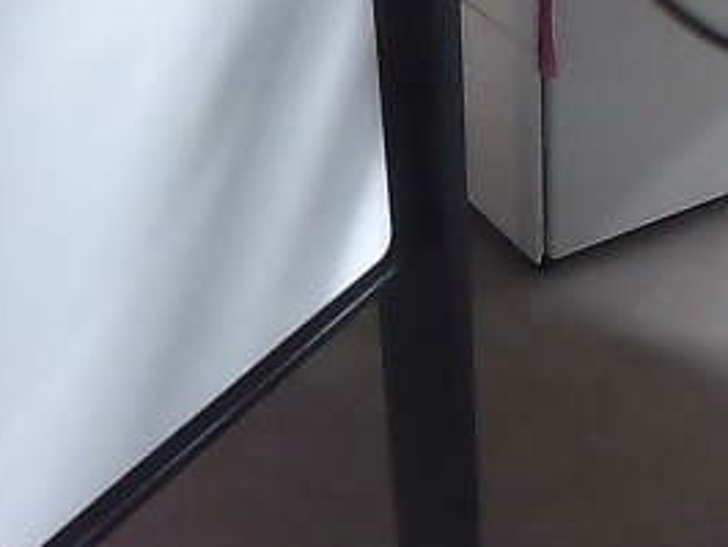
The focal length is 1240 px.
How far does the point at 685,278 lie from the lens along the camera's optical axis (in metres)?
1.529

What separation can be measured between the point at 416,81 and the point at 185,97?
11.7 cm

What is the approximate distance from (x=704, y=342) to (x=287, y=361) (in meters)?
1.032

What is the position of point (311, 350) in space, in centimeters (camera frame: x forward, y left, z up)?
(50.6, 2.0, -3.0)

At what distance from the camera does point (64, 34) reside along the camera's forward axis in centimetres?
35.6

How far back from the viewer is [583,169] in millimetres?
1497

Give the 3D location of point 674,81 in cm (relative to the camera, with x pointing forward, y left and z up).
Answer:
(148.4, -37.8, 23.5)

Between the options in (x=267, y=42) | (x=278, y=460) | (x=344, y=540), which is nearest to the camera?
(x=267, y=42)

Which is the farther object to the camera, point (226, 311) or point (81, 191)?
point (226, 311)

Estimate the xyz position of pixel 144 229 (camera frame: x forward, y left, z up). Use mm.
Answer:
(406, 68, 14)

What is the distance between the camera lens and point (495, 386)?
1413mm

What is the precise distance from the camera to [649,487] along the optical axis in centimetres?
126.0

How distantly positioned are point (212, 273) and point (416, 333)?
6.22 inches

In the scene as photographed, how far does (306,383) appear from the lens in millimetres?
1486

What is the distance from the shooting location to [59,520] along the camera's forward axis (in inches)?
16.36

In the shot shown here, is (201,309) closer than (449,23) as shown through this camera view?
Yes

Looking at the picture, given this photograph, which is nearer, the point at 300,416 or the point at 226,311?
the point at 226,311

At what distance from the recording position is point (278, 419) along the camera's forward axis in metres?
1.446

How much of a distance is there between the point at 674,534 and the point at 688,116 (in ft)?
1.845

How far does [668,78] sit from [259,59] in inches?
44.76

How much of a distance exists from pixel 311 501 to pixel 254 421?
14.5 cm

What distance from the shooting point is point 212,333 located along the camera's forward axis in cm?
45.0

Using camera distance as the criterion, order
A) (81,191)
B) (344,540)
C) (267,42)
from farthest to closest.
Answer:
(344,540) → (267,42) → (81,191)
